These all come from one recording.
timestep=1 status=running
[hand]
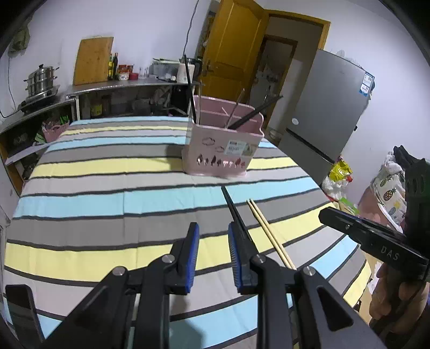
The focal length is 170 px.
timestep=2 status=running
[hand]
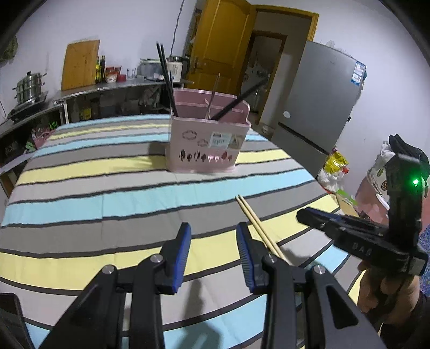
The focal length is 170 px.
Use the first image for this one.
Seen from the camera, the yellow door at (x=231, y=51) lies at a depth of 1.347 m.
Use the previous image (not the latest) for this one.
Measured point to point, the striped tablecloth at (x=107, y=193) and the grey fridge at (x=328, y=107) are 1.326 m apart.
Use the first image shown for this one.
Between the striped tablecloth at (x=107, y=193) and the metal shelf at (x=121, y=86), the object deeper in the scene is the metal shelf.
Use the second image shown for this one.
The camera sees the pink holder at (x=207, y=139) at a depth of 0.287 m.
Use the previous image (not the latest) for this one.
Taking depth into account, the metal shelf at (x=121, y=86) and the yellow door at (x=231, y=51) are 1.224 m apart.
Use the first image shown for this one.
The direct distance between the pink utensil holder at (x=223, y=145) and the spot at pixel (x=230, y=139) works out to 0.019 m.
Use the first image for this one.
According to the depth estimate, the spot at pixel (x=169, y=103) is 1.579 m from the camera.
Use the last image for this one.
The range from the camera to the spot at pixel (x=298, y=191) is 0.339 m.
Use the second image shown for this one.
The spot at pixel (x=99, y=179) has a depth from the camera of 0.244 m.
